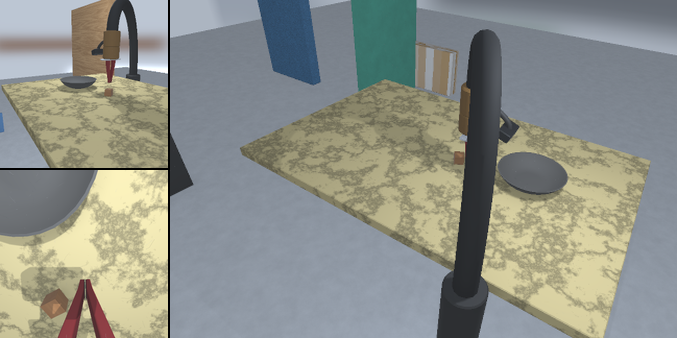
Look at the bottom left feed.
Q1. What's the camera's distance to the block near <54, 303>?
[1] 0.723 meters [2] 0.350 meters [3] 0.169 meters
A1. 3

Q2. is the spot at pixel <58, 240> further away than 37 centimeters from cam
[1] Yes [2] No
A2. 2

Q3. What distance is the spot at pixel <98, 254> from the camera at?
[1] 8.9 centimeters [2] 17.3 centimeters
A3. 2

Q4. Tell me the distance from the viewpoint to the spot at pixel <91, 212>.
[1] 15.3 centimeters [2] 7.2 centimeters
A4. 1

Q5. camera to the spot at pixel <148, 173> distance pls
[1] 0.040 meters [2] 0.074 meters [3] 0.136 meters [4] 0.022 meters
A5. 3

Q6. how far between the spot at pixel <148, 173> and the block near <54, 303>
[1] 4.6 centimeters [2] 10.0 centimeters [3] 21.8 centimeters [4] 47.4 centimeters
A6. 3

